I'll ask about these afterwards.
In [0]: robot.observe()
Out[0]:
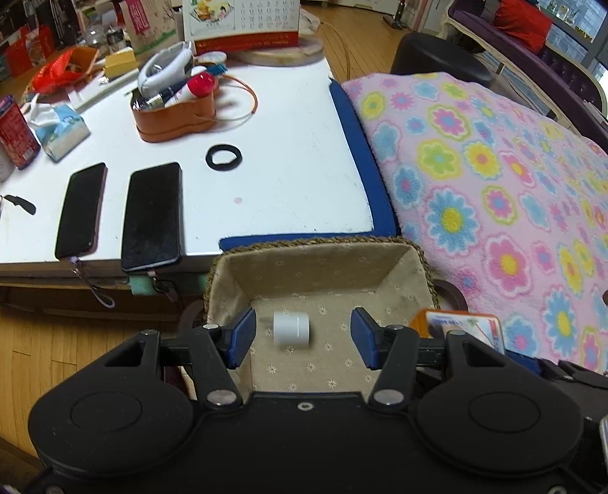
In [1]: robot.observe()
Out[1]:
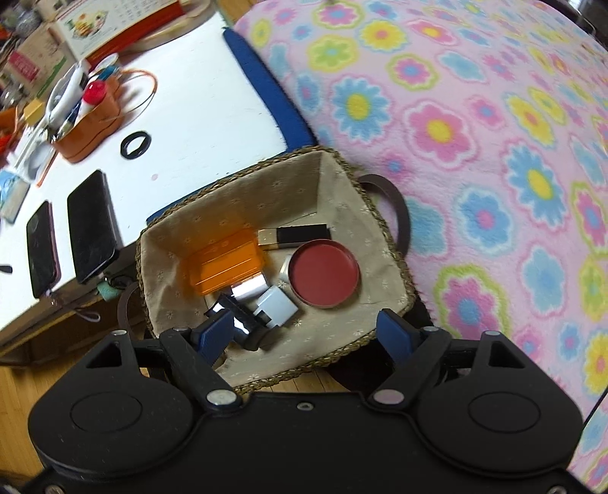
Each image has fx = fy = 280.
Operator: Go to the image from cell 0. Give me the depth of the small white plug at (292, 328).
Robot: 31.6cm
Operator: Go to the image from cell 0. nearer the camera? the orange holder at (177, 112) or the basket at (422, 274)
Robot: the basket
